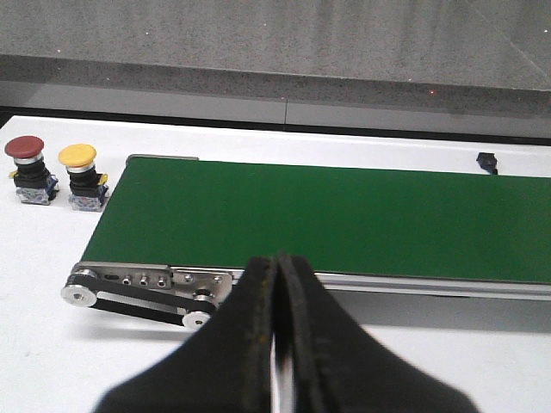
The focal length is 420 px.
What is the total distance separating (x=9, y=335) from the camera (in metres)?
0.38

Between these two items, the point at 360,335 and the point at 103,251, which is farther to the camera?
the point at 103,251

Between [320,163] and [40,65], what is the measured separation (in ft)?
1.39

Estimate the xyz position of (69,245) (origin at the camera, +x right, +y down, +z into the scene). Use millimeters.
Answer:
(-224, 63, 459)

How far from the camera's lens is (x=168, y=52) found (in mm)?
631

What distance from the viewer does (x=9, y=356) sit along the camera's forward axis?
360mm

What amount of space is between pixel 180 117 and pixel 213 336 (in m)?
0.61

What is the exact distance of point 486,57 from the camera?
670 mm

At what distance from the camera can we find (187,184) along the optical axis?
17.36 inches

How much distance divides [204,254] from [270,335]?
0.959 ft

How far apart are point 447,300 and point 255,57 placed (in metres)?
0.42

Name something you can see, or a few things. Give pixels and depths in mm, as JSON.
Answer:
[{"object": "green belt", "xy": [344, 224], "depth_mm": 408}, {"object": "white bench", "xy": [52, 345], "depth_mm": 371}, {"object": "yellow-capped button", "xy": [80, 172], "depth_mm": 465}]

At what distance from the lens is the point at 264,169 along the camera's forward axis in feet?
1.53

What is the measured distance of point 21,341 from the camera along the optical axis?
37.2cm

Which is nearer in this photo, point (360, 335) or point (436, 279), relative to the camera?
point (360, 335)

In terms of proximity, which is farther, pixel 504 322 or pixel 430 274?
pixel 504 322

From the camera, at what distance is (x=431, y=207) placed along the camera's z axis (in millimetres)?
432

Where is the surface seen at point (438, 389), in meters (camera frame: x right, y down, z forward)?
(0.024, 0.029, 0.062)
